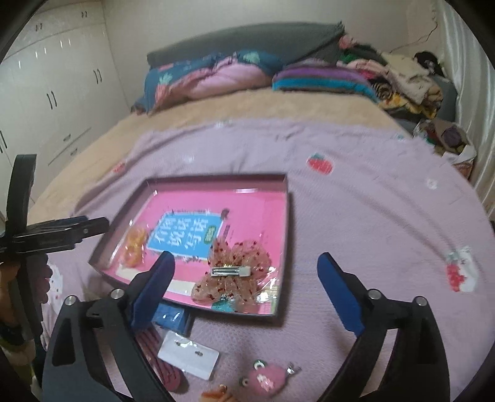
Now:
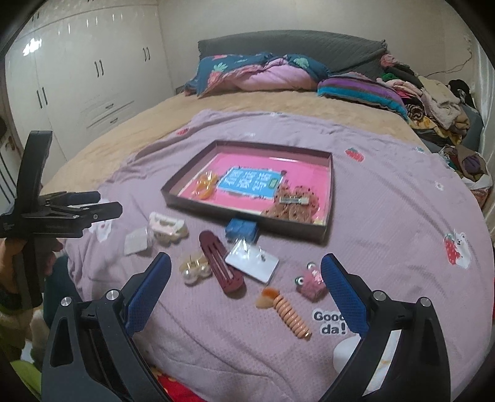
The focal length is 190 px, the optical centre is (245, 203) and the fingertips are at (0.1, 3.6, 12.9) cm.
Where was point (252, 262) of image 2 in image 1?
[187, 357]
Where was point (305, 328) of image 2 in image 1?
out of view
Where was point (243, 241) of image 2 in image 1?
[173, 332]
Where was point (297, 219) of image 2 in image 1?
[234, 301]
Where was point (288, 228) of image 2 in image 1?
[227, 314]
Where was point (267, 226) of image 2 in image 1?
[199, 311]
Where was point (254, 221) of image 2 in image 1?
[181, 308]
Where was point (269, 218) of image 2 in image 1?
[199, 303]
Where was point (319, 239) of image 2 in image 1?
[271, 319]
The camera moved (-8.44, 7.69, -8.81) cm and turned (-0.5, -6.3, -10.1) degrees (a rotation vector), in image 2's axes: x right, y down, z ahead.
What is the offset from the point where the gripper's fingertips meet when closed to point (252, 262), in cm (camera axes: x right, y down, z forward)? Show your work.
In image 1: (187, 357)
Lens distortion: too large to triangulate
Depth ≈ 24.5 cm
Right of the camera ≈ 0.8 cm
Down from the camera ≈ 7.8 cm
From the fingertips = (right, down, depth) − fingertips = (0.8, 7.8, 24.5) − (0.1, 3.6, 12.9) = (0.7, 4.2, 11.6) cm
Between the fingers? no
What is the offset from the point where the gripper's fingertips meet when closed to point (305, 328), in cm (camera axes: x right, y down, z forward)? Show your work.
In image 1: out of view, so can't triangulate
Depth ≈ 17.1 cm
Right of the camera ≈ 6.7 cm
Down from the camera ≈ 14.1 cm
From the fingertips = (right, down, depth) − fingertips = (6.7, 14.1, 17.1) − (0.1, 3.6, 12.9) = (6.6, 10.5, 4.2) cm
Between the fingers? no
